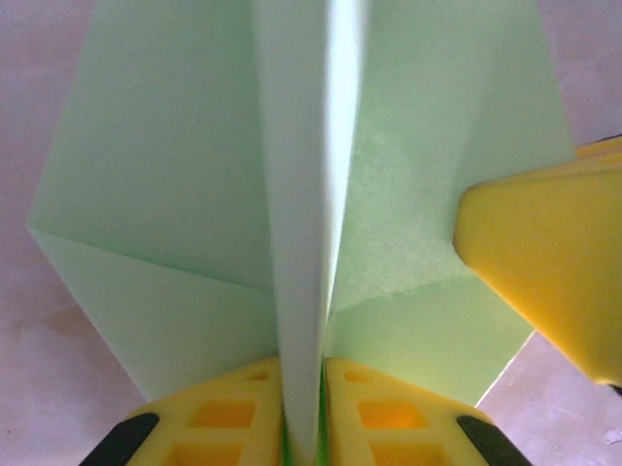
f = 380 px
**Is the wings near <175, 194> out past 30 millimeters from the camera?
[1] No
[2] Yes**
[2]

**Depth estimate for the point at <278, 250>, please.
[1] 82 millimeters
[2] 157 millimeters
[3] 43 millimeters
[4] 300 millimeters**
[1]

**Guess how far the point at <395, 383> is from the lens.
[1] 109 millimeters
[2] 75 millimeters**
[2]

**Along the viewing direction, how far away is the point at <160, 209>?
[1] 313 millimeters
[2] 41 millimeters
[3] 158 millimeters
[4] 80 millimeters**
[4]

